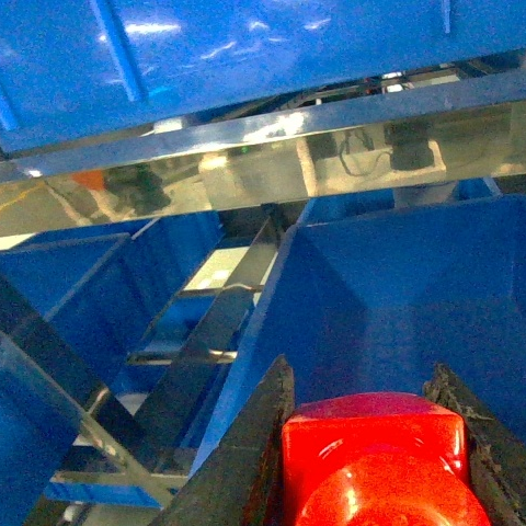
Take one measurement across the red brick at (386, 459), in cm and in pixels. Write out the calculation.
Physical span ≈ 3.1 cm
Opposite edges: (283, 459), (466, 459)
Span in the image = 466 − 283 = 183 px
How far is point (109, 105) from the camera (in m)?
0.28
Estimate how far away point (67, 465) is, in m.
0.60
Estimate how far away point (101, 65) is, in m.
0.27
